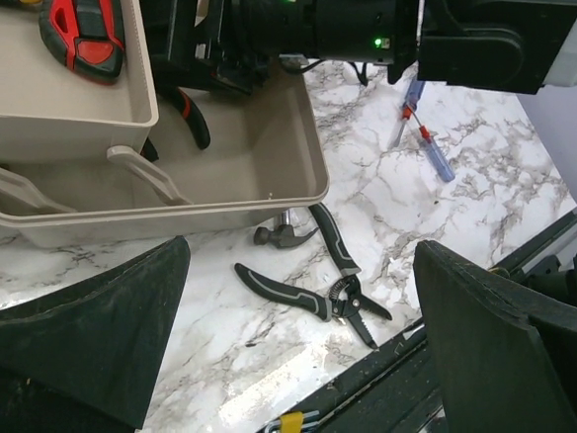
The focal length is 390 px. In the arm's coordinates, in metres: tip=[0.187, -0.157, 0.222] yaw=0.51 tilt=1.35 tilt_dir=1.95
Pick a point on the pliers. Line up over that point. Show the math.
Pliers: pixel (174, 96)
Going straight down, the gripper lands at: (181, 319)
Error right in the image ≈ -0.041 m
Error up in the image ≈ 0.196 m
Image right, in the arm's axes = (cos(yaw), sin(yaw)) = (cos(0.51), sin(0.51)) = (0.873, 0.488)
Image up, in the arm's axes = (-sin(yaw), cos(yaw)) = (-0.488, 0.873)
Move = error right · image right + error up · image up = -0.041 · (0.873, 0.488) + 0.196 · (-0.488, 0.873) = (-0.131, 0.151) m
Goal = tip + move = (0.187, -0.157) + (-0.131, 0.151) = (0.056, -0.006) m
Distance to move = √((-0.131)² + 0.151²) = 0.200 m
Lined up before the move (within 0.02 m)? 0.200 ≥ 0.02, so no
